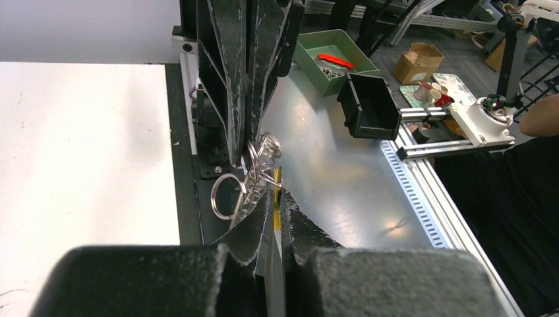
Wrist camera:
Q: Estimate the true distance between the brown cardboard box located at column 416, row 63 and the shiny metal sheet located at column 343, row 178. Give it in millimeters.
A: Approx. 1994 mm.
Q: Wider than 220 mm? I mean the brown cardboard box located at column 416, row 63. Answer yes or no.
A: Yes.
Q: how far apart the green bin located at column 315, row 63 and the black box located at column 372, row 115
Give it in millimeters.
A: Approx. 210 mm.
Q: How far from the camera would you say the brown cardboard box located at column 416, row 63 is, in millimeters?
A: Approx. 2228 mm.
